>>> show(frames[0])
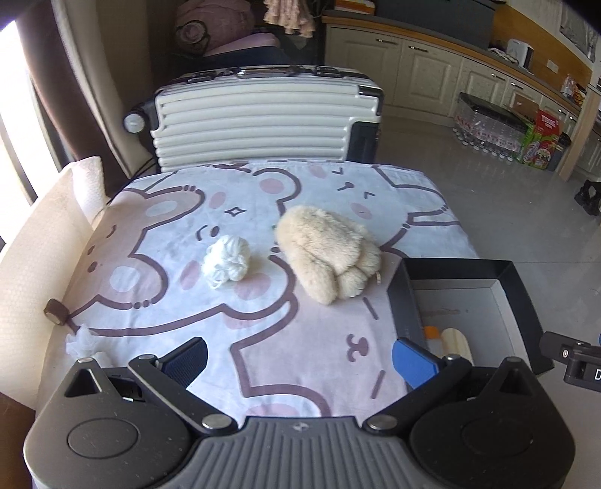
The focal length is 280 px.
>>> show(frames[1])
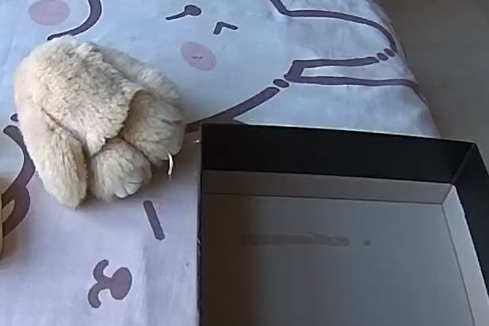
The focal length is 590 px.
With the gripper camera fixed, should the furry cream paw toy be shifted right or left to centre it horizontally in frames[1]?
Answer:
Right.
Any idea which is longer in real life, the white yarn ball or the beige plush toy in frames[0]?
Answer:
The beige plush toy.
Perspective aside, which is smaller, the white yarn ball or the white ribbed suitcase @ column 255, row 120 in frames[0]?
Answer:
The white yarn ball.
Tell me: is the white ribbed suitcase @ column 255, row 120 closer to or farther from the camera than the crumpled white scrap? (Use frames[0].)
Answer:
Farther.
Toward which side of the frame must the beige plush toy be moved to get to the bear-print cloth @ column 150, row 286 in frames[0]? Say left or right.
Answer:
Left.
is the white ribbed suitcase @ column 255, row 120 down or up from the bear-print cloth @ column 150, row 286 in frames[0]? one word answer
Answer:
Up.
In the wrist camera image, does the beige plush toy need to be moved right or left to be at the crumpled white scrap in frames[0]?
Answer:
Left.
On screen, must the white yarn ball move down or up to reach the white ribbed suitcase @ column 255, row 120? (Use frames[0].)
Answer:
Up.
